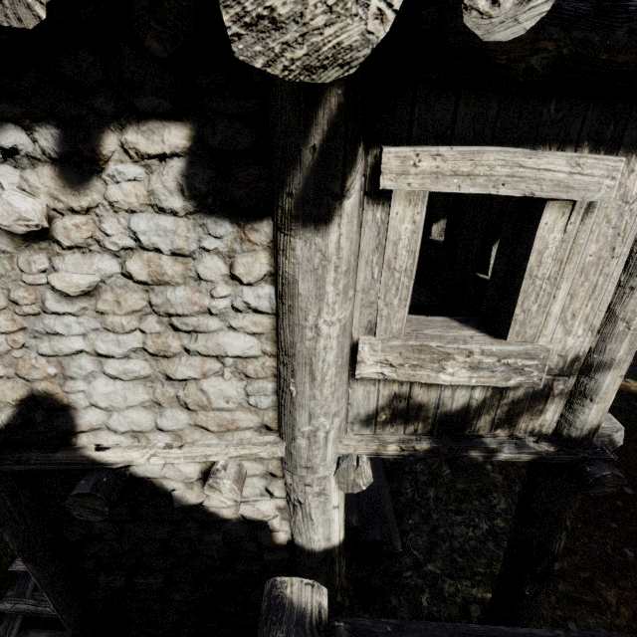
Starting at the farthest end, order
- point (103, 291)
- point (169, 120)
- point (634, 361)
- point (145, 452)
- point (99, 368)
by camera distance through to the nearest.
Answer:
point (634, 361)
point (145, 452)
point (99, 368)
point (103, 291)
point (169, 120)

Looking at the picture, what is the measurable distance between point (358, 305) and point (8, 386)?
8.74ft

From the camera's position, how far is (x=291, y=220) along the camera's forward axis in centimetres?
178

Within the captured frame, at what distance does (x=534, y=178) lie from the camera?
1803mm

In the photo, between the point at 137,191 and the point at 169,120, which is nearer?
the point at 169,120

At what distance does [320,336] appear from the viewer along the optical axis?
203 cm

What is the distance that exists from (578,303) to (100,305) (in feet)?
10.7

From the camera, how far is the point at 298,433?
2.35 meters

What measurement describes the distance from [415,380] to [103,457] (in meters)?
2.50

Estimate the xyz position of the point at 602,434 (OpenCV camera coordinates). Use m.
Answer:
(2.45, 1.00, 2.75)

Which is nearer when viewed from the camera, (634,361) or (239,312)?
(239,312)

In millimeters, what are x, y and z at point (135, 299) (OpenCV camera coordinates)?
(-1221, -130, 2129)

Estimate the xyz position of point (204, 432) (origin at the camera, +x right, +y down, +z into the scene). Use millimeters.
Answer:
(-902, 902, 2520)

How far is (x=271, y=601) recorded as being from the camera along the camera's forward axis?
1828 millimetres

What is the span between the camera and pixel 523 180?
1810 mm

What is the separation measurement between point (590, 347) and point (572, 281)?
1.91 feet

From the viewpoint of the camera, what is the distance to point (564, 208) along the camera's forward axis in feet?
6.30

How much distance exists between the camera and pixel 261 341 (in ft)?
7.26

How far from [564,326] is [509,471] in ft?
18.7

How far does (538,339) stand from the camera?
2.27 m

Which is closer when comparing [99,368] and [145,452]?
[99,368]

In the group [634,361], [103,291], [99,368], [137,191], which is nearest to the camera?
[137,191]

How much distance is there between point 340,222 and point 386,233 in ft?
1.33
